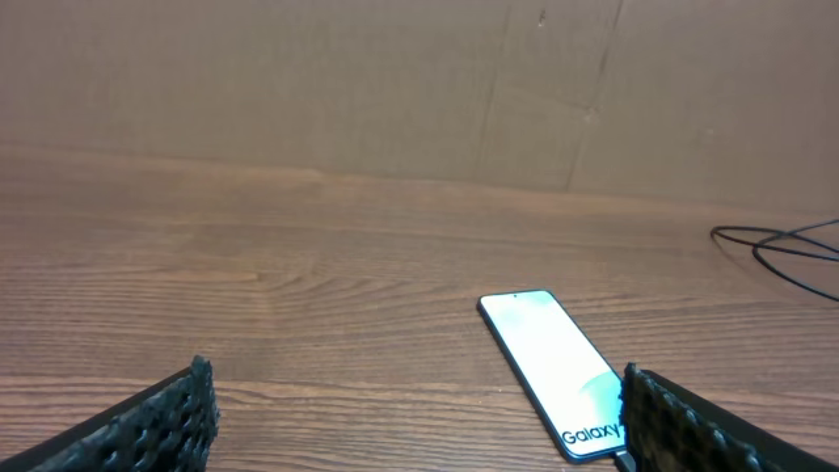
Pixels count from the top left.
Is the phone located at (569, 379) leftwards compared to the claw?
no
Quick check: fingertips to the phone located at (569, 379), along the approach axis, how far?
16.5cm
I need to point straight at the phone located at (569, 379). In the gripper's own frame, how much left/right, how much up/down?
right by 11.1cm, then down by 16.1cm
